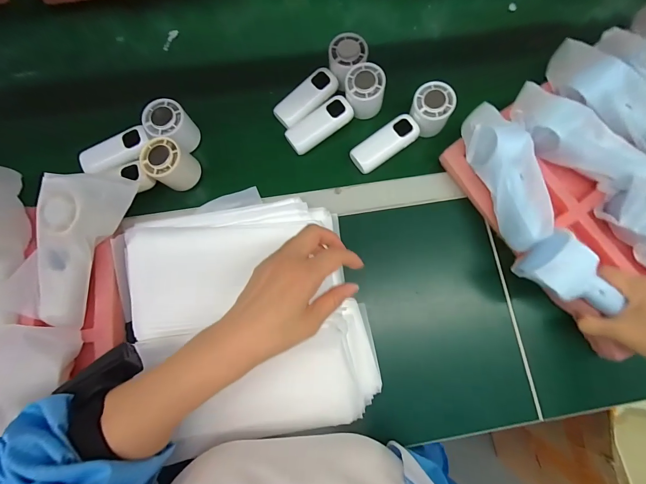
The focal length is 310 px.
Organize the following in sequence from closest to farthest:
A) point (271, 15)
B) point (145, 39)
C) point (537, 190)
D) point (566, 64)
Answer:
point (537, 190) → point (566, 64) → point (145, 39) → point (271, 15)

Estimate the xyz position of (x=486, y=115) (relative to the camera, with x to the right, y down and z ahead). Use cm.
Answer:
(20.8, -16.1, 39.1)

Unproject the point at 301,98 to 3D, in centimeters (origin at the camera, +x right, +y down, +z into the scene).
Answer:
(-3.0, -20.4, 43.9)

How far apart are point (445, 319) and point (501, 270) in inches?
3.96

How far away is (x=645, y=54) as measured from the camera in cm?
40.2

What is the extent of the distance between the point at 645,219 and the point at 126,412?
0.577 m

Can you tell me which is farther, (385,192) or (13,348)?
(385,192)

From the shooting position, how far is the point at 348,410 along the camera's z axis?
349mm

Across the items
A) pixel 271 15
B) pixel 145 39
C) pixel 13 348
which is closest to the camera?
pixel 13 348

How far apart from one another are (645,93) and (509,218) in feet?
0.800

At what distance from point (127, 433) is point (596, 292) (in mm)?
476

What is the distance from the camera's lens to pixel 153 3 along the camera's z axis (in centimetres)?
52.7

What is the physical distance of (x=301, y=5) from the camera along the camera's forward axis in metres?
0.601

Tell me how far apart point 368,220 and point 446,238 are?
113 millimetres

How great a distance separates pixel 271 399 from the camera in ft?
1.096

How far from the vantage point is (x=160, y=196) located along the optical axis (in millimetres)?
433

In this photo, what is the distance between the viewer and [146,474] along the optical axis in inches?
9.68

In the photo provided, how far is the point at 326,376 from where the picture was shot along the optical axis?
0.348 metres

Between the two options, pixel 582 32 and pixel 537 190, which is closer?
pixel 537 190

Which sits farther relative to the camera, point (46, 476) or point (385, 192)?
point (385, 192)

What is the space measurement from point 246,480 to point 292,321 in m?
0.132

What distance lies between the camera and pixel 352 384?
351 mm

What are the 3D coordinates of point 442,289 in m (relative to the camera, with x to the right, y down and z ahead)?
(0.165, 0.065, 0.427)
